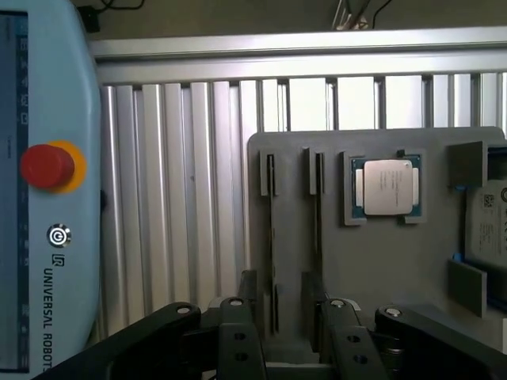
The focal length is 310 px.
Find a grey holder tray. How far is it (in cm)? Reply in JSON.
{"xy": [379, 261], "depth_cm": 25.7}
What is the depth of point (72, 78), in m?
0.22
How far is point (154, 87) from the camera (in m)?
0.26
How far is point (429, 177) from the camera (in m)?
0.25
